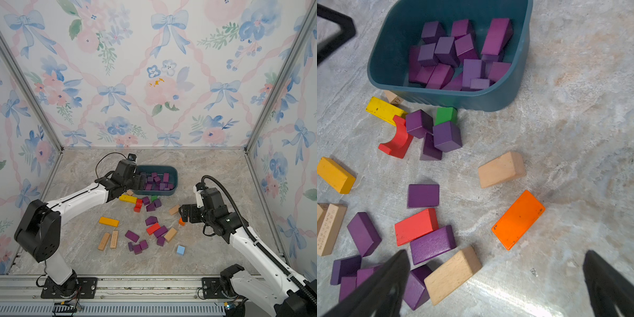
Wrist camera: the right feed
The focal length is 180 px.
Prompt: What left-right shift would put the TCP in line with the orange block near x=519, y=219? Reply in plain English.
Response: The horizontal offset in the image from the tool tip to the orange block near x=519, y=219 is 0.8 inches right.

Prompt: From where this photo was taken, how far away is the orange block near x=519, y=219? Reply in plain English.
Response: Seen from the camera, the orange block near x=519, y=219 lies at a depth of 8.4 inches.

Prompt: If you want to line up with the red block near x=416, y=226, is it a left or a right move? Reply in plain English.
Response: Measured against the claw, the red block near x=416, y=226 lies left.

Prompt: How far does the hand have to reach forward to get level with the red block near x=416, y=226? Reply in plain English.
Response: Projected onto the approach axis, the distance from the fingertips to the red block near x=416, y=226 comes to 5.1 inches.

